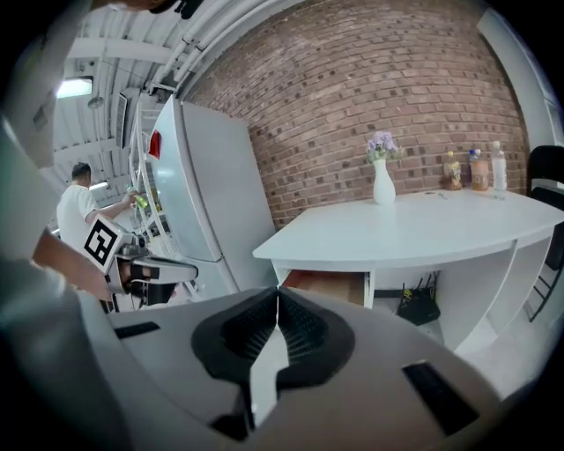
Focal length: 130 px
1. Okay, the spot at column 349, row 122 versus the spot at column 278, row 219: which one's closer to the camera? Tell me briefly.
The spot at column 349, row 122 is closer.
2. Find the drawer and give the pixel. If it isn't there, say 'missing'.
column 328, row 286
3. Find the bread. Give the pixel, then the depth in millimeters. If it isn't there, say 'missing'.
missing
